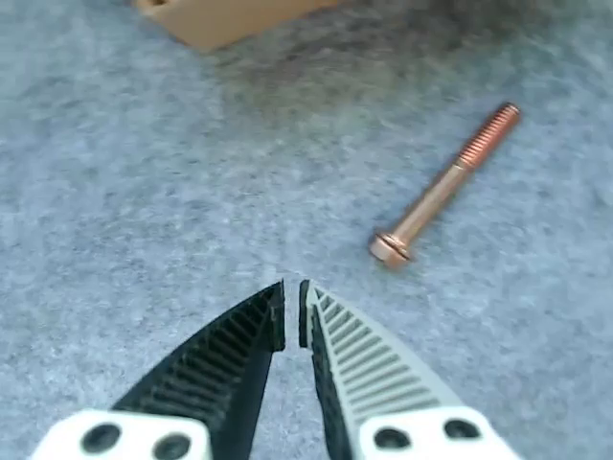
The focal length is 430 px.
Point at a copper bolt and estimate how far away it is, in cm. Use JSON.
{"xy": [446, 185], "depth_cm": 15.8}
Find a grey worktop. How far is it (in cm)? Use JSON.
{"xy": [144, 191], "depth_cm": 17.0}
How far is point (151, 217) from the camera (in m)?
0.173
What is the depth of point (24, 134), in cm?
17.1
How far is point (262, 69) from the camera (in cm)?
16.1
